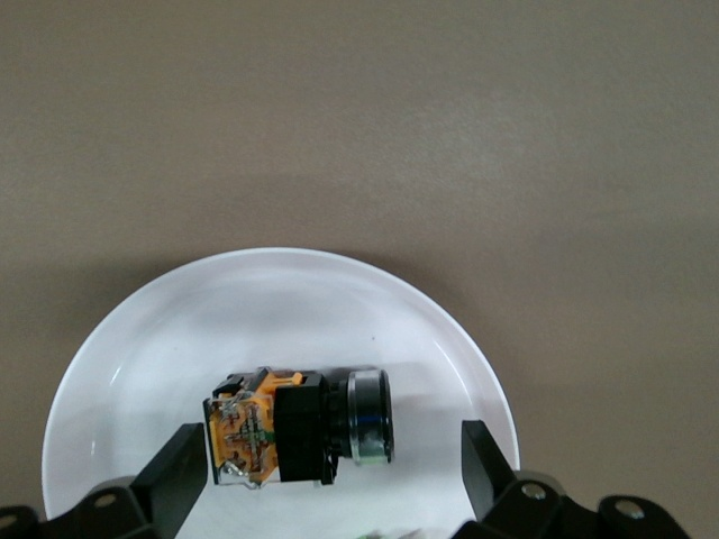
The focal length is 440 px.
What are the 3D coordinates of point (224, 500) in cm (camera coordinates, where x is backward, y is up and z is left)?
(-18.6, -9.9, 5.9)

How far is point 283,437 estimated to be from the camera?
15.3 cm

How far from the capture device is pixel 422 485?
0.608 feet

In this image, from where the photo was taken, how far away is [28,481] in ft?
0.61

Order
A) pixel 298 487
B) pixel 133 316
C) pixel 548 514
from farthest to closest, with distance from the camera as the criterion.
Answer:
pixel 298 487 > pixel 133 316 > pixel 548 514

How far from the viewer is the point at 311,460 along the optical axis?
15.3 centimetres

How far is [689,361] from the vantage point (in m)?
0.18

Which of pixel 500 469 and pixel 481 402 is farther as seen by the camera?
pixel 481 402

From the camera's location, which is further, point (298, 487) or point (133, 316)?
point (298, 487)

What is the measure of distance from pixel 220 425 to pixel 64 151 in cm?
12.4

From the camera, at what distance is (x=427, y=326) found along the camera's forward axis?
173mm

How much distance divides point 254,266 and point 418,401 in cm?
8.7

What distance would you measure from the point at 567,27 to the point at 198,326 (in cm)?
18.9

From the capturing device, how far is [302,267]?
0.17 m

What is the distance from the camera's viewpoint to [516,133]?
0.17m

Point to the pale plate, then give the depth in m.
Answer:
(124,371), 0.175 m

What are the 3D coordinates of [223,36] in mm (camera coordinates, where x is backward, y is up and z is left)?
(-167, 91, 54)

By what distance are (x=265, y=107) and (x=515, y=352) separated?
5.64 inches
